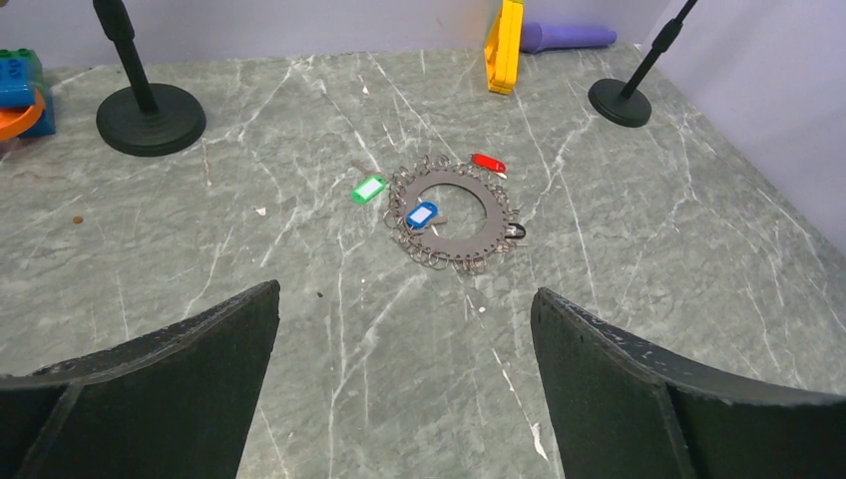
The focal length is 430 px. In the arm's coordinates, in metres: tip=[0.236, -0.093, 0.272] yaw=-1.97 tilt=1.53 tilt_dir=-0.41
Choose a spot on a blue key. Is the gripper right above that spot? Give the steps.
Blue key: at (421, 215)
Spot straight below the gripper: (347, 447)
Offset right in the picture ≈ 0.057 m
Offset up in the picture ≈ 0.251 m
Picture right, in the arm's axes = (cos(yaw), sin(yaw)) = (cos(-1.97), sin(-1.97)) = (-0.389, -0.921)
Picture up, in the arm's axes = (-sin(yaw), cos(yaw)) = (0.921, -0.389)
Move = offset right × picture right + offset up × picture up = 0.057 × (-0.389, -0.921) + 0.251 × (0.921, -0.389) = (0.209, -0.150) m
New position = tip + move = (0.236, -0.093) + (0.209, -0.150) = (0.445, -0.243) m
Distance to move = √(0.209² + (-0.150)²) = 0.257 m
Lined up (within 0.02 m)? 0.257 ≥ 0.02, so no
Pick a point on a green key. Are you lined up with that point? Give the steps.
Green key: at (367, 189)
Spot straight below the gripper: (347, 447)
Offset right in the picture ≈ -0.008 m (measured in the arm's xy plane; from this camera angle, the point appears right of the landing spot)
Offset up in the picture ≈ 0.282 m
Picture right, in the arm's axes = (cos(yaw), sin(yaw)) = (cos(-1.97), sin(-1.97)) = (-0.389, -0.921)
Picture up, in the arm's axes = (-sin(yaw), cos(yaw)) = (0.921, -0.389)
Move = offset right × picture right + offset up × picture up = -0.008 × (-0.389, -0.921) + 0.282 × (0.921, -0.389) = (0.263, -0.102) m
New position = tip + move = (0.236, -0.093) + (0.263, -0.102) = (0.499, -0.195) m
Distance to move = √(0.263² + (-0.102)²) = 0.282 m
Lined up (within 0.02 m)? 0.282 ≥ 0.02, so no
